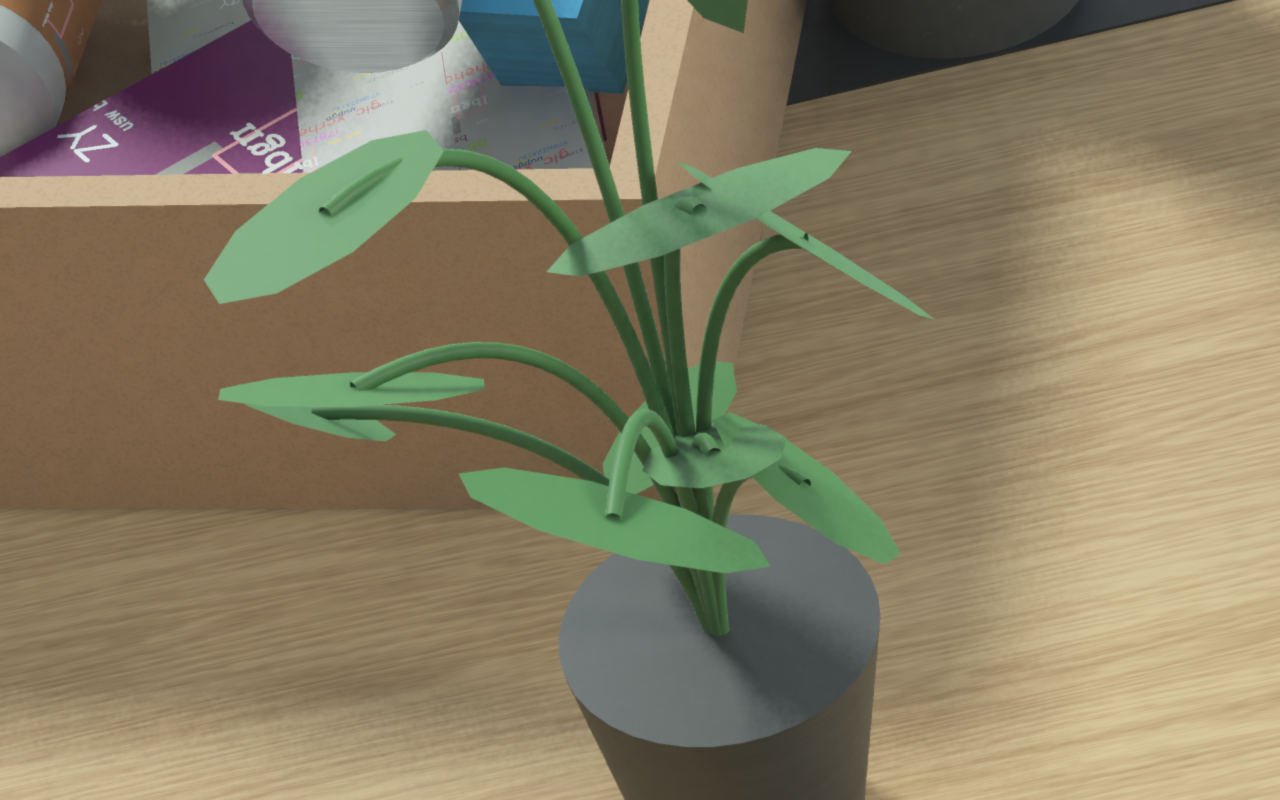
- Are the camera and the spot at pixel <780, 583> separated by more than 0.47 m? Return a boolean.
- True
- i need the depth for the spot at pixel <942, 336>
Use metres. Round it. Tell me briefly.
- Close to 1.3 m.
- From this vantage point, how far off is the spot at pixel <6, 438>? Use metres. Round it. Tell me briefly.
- It's roughly 1.3 m from the lens.
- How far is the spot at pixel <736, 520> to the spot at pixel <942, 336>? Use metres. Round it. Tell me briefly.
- About 0.2 m, straight-line.
